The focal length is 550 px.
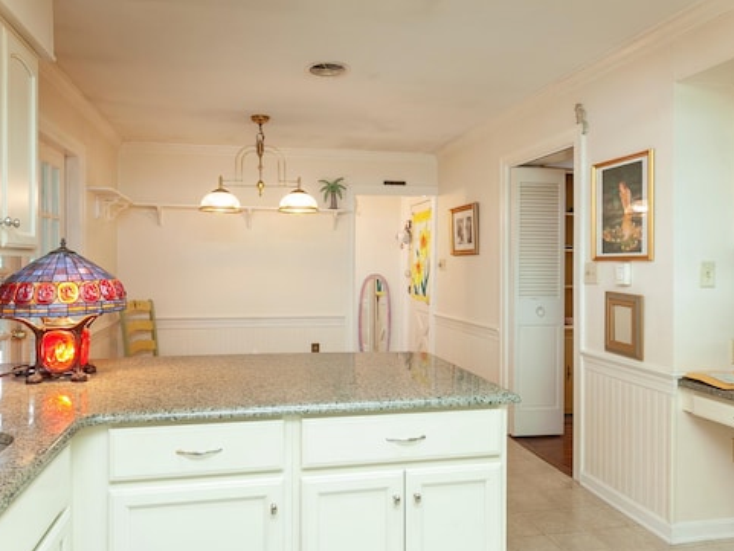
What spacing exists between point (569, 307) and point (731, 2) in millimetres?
2752

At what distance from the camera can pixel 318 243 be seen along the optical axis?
5099 mm

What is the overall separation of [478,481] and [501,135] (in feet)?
9.52

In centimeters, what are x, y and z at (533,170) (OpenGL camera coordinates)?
(123, 78, -409)

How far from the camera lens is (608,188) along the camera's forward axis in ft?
9.75

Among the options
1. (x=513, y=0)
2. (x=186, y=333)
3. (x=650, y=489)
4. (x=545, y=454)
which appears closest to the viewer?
(x=513, y=0)

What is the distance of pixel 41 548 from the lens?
49.6 inches

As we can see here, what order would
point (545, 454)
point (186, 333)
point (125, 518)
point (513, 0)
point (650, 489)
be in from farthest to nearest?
point (186, 333) → point (545, 454) → point (650, 489) → point (513, 0) → point (125, 518)

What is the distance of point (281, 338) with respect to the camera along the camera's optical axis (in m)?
5.04

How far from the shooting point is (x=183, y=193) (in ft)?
15.8

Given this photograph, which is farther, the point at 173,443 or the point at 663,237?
the point at 663,237

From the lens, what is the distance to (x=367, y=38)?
8.50ft

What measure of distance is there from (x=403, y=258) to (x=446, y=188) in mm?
1767

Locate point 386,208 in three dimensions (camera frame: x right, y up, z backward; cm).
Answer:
(24, 83, -679)

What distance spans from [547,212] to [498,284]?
2.12 feet

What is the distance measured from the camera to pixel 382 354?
246 centimetres

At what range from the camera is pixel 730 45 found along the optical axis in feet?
7.43

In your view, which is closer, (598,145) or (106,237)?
(598,145)

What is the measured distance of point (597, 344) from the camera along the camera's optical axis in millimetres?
3088

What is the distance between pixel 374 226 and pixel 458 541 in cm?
520

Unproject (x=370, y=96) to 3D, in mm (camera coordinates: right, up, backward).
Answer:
(18, 1127, -3469)

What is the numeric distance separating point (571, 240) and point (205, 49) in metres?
3.30

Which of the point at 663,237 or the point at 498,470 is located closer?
the point at 498,470
